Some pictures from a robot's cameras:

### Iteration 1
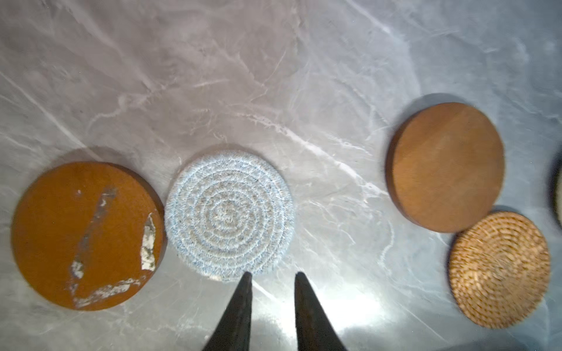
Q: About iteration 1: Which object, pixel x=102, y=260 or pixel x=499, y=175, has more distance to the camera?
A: Pixel x=499, y=175 is further.

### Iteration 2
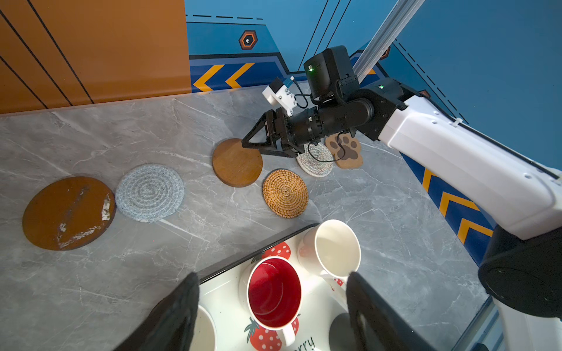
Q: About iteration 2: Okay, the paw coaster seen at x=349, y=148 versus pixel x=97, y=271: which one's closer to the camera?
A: pixel x=97, y=271

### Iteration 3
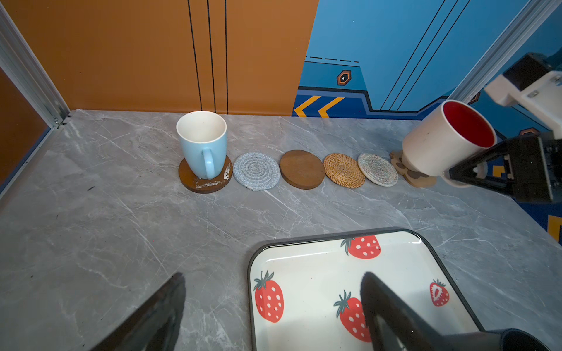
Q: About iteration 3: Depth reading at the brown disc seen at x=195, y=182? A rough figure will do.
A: 15 in.
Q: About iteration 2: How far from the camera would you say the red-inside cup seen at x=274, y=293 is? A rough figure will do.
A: Depth: 13 in.
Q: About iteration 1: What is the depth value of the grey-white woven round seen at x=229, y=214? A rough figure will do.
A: About 7 in.
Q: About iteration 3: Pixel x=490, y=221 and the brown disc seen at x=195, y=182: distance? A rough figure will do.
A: approx 27 in
